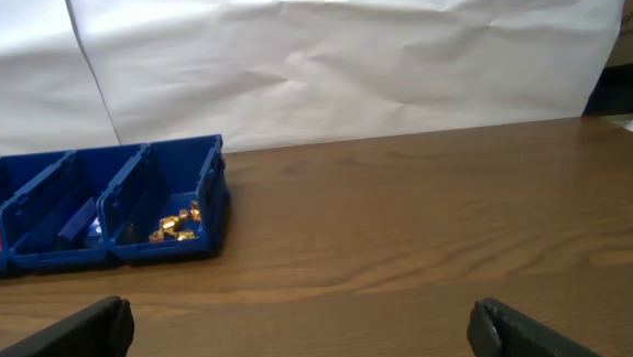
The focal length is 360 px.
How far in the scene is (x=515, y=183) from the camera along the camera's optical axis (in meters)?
0.474

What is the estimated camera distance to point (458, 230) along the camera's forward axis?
15.53 inches

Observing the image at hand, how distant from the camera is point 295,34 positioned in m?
0.531

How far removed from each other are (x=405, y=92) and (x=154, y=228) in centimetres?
42.9

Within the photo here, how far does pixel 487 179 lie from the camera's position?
1.599 feet

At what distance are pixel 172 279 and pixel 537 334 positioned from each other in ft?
1.132

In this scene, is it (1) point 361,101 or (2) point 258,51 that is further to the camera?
(1) point 361,101

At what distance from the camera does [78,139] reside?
577 mm

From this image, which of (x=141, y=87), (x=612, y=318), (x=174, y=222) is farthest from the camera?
(x=141, y=87)

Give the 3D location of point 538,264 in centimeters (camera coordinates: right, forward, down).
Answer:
(21.0, 34.3, 8.2)

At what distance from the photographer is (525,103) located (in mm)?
630

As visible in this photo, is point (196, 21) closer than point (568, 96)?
Yes

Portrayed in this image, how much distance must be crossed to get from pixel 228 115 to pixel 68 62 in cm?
24.0

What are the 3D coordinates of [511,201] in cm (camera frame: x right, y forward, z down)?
(23.4, 43.9, 2.7)

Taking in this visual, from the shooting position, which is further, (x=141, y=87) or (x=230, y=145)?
(x=230, y=145)

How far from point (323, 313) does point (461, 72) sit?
46.2 cm

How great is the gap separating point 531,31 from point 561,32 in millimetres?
50

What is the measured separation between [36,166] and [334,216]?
1.315 feet

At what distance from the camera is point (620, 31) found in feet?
2.041

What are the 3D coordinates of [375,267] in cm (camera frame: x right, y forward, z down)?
(5.8, 35.3, 8.7)

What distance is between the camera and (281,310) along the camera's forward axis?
0.313 metres

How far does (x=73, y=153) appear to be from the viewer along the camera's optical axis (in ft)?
1.471

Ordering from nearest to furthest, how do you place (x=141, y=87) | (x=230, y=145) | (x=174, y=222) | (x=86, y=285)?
(x=86, y=285), (x=174, y=222), (x=141, y=87), (x=230, y=145)
